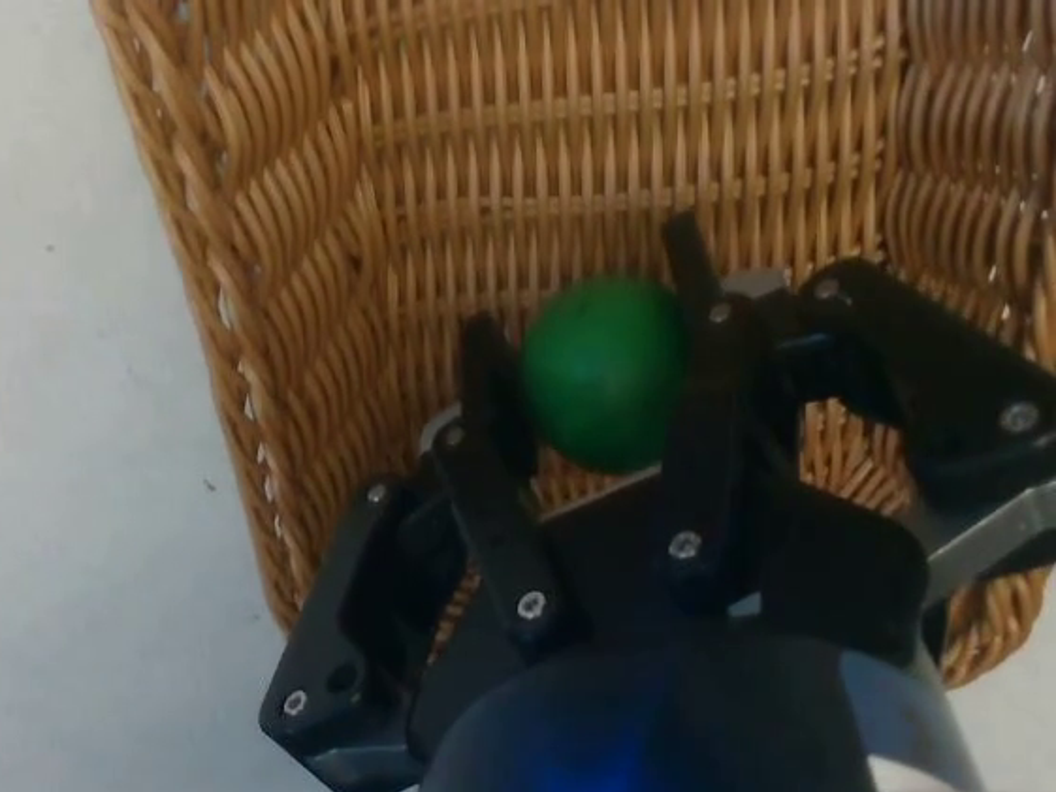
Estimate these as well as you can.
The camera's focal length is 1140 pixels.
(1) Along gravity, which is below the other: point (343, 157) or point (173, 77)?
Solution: point (343, 157)
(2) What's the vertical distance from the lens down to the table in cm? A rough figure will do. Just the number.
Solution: 28
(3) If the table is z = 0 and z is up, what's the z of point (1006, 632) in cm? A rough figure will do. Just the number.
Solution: 7
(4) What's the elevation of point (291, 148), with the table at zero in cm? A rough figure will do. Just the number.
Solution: 3
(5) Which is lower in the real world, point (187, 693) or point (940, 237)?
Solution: point (187, 693)
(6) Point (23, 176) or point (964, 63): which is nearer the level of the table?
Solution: point (23, 176)
